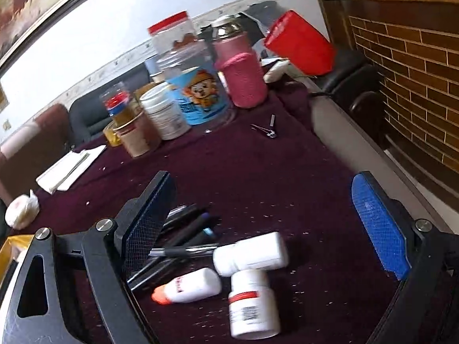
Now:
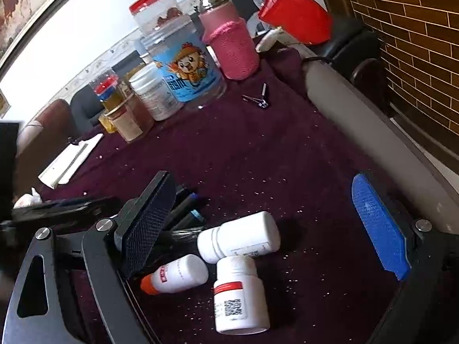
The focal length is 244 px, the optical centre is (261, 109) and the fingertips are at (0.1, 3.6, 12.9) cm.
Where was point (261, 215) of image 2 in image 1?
[274, 234]
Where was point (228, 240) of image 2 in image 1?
[243, 255]
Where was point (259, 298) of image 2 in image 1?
[272, 306]
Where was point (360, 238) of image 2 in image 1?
[361, 251]
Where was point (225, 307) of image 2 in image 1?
[243, 313]
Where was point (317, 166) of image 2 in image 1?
[322, 193]
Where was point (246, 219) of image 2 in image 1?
[259, 237]
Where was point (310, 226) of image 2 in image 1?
[315, 246]
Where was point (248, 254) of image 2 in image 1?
[261, 268]
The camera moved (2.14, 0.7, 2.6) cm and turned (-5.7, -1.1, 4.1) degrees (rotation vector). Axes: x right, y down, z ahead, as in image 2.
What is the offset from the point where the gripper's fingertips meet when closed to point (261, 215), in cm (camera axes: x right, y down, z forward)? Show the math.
Match in image 1: (274, 234)
Lens distortion: too large to triangulate
Depth: about 16.6 cm
Right of the camera: about 0.0 cm
Down from the camera: about 7.7 cm
Offset = (right, down, depth) - fingertips = (0.0, 7.7, 16.6) - (0.1, 3.6, 12.9) = (-0.1, 4.1, 3.7) cm
If I closed now, would that point be between the fingertips? no
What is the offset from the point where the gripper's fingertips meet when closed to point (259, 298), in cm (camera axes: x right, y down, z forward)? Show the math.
Match in image 1: (272, 306)
Lens distortion: too large to triangulate
Depth: about 12.0 cm
Right of the camera: about -0.1 cm
Down from the camera: about 12.0 cm
Offset = (right, down, depth) - fingertips = (-0.1, 12.0, 12.0) - (0.1, 3.6, 12.9) = (-0.2, 8.4, -0.9) cm
If I closed now, would that point be between the fingertips? no
